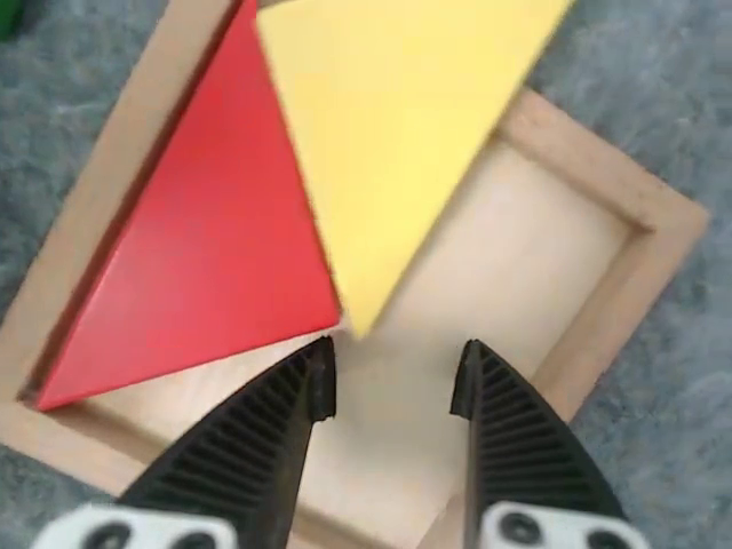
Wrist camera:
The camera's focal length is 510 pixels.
Input: Say how far the yellow triangle at pixel 389,127 is from the spot at pixel 555,339. Tell me briefly.
Output: I'd say 67 millimeters.
Input: How far does the camera sit from the yellow triangle at pixel 389,127? Tell me briefly.
Output: Depth: 120 millimeters.
Input: Looking at this photo, what's the depth of the spot at pixel 308,243? Tell me briefly.
Output: Looks like 124 millimeters.
Input: How far from the camera would you say the spot at pixel 141,318 is? Tell me briefly.
Output: I'd say 124 millimeters.
Input: Checking: how far is the spot at pixel 555,339 from my camera right now? Tell me briefly.
Output: The camera is 131 millimeters from the spot at pixel 555,339.
Input: Straight-line distance, the spot at pixel 440,472 to the spot at pixel 661,458? Tell me briefly.
Output: Somewhere around 58 millimeters.
Input: how far away is the spot at pixel 700,313 from the camera in this shot
Tell me briefly.
Output: Depth: 129 millimeters.
